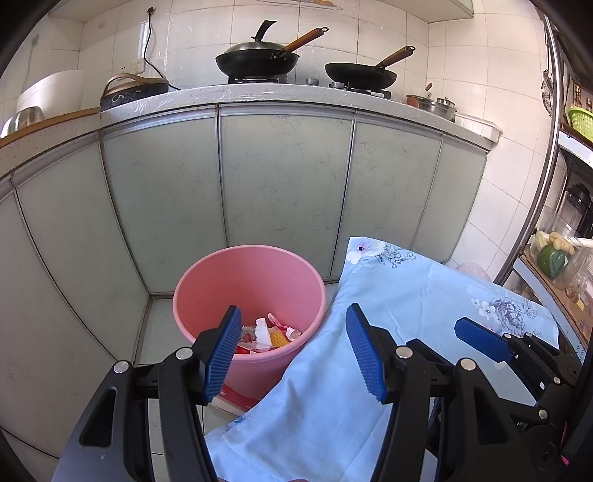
- Which has the larger distance to the camera, the surface at (383, 315) or the surface at (136, 362)?
= surface at (136, 362)
- Which has the larger distance to the camera, the surface at (229, 410) or the surface at (430, 256)?
= surface at (430, 256)
- Which has the larger distance to the camera, the surface at (412, 292) or the surface at (195, 84)?
= surface at (195, 84)
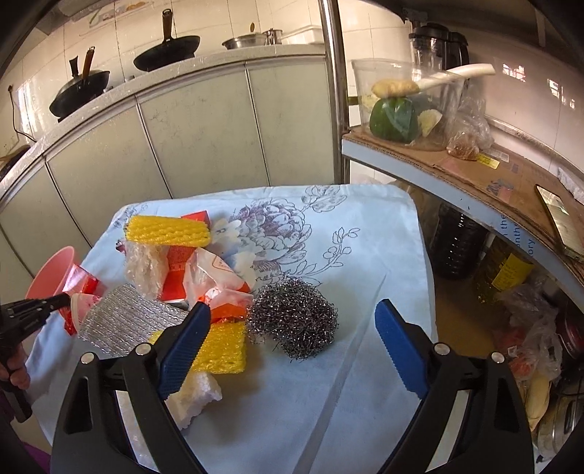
- Which has the larger distance to the camera, the surface at (244, 323) or the surface at (117, 190)?
= surface at (117, 190)
- Which has the larger distance to the camera, the surface at (168, 160) or the surface at (395, 209)?
= surface at (168, 160)
- Which has the larger distance to the camera, the surface at (219, 70) or the surface at (398, 162)?
= surface at (219, 70)
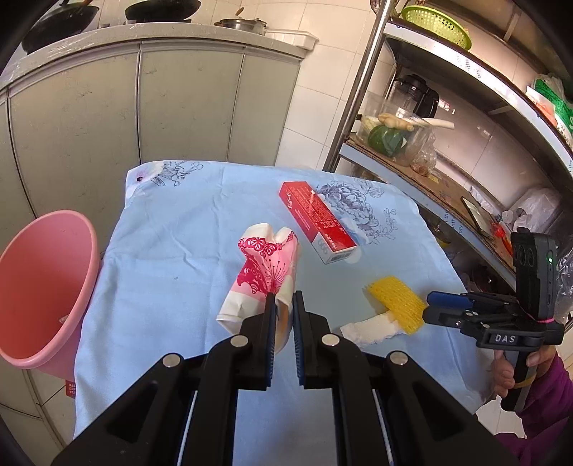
- Which has the larger distance to the camera, the surface at (455, 367) or the surface at (426, 175)?
= surface at (426, 175)
- Which has the larger distance to the camera, the surface at (397, 150) or the surface at (361, 340)?
= surface at (397, 150)
- Which has the larger distance to the camera, the surface at (120, 107) or the surface at (274, 329)?
= surface at (120, 107)
